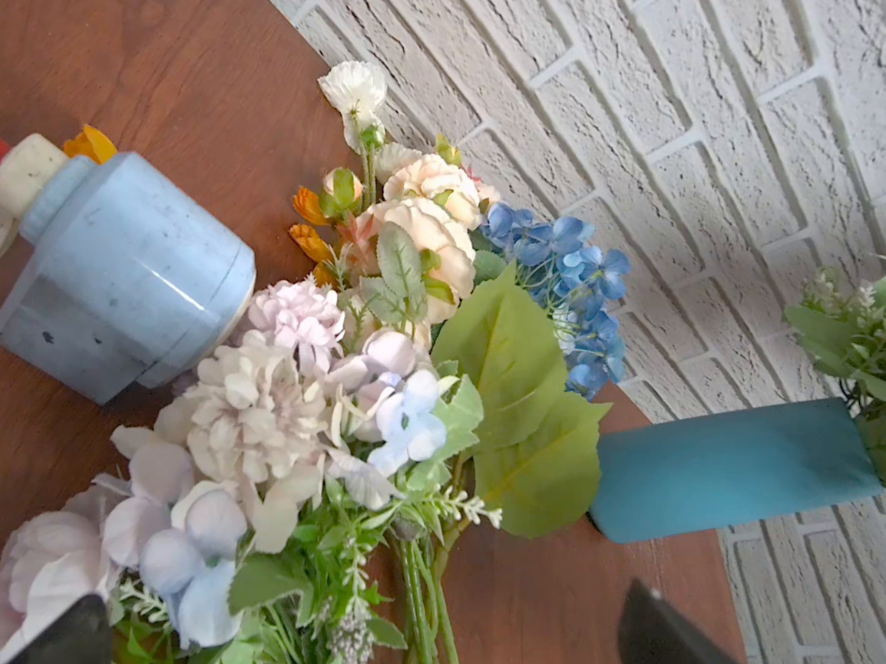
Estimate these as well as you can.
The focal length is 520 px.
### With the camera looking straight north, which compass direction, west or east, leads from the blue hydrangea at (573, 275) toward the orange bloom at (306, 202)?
West

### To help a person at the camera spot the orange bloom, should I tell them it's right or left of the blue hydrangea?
Left

